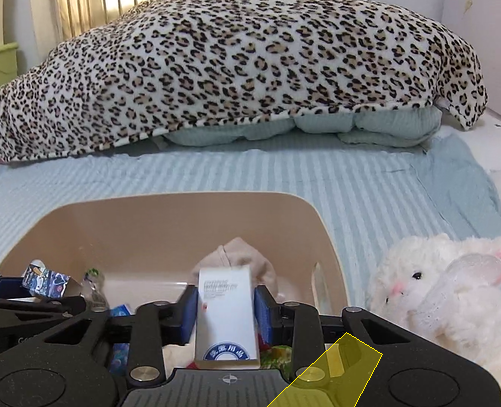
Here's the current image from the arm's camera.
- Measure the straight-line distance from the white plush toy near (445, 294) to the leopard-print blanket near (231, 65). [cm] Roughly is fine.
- Somewhere around 51 centimeters.
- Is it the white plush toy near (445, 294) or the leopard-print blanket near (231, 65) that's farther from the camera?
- I'd go with the leopard-print blanket.
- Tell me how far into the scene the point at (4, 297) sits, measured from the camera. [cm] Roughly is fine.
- Approximately 15 centimeters.
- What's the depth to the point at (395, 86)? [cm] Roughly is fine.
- About 48 centimeters.
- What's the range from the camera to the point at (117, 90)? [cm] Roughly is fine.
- The point at (117, 90) sits about 53 centimeters away.
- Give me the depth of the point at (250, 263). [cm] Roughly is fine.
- Approximately 25 centimeters.
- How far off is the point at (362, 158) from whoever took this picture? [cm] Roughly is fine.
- The depth is 55 centimeters.
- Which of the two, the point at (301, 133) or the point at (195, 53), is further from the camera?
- That would be the point at (301, 133).
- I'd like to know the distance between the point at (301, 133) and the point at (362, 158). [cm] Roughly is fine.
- Roughly 18 centimeters in a straight line.
